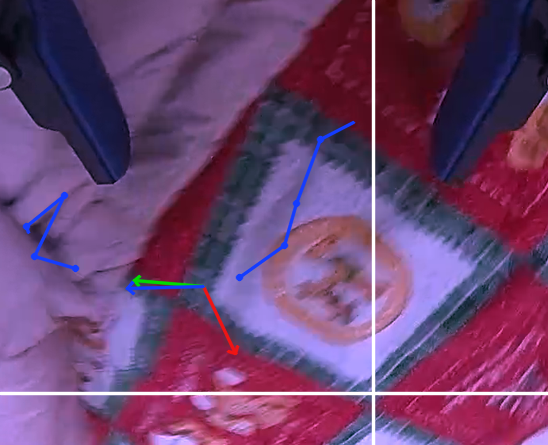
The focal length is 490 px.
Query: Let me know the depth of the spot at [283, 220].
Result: approximately 157 millimetres
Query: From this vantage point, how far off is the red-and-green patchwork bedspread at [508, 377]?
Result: approximately 168 millimetres
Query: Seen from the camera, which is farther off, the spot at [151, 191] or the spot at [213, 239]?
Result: the spot at [213, 239]
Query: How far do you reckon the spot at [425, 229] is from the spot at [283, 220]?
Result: approximately 45 millimetres
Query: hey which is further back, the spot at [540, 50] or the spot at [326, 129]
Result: the spot at [326, 129]
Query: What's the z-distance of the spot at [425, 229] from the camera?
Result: approximately 144 millimetres
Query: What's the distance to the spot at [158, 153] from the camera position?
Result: approximately 136 millimetres
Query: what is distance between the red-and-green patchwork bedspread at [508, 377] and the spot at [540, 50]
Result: approximately 141 millimetres
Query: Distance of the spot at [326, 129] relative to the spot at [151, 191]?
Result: approximately 55 millimetres
